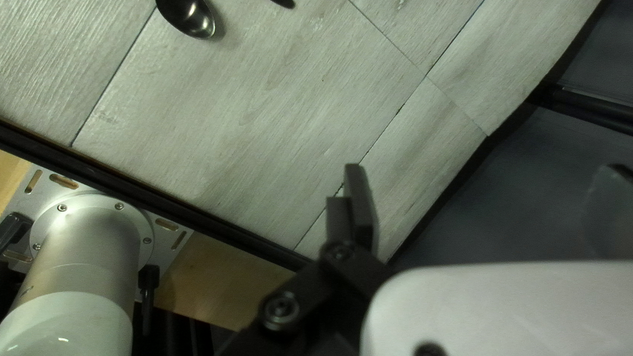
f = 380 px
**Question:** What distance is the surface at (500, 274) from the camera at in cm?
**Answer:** 8.1 centimetres

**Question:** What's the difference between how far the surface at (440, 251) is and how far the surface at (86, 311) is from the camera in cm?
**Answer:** 36.8 centimetres

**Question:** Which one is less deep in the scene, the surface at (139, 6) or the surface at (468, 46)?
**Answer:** the surface at (139, 6)

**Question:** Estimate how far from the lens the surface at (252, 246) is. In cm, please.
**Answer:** 51.7 centimetres

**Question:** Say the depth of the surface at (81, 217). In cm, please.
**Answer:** 39.0 centimetres

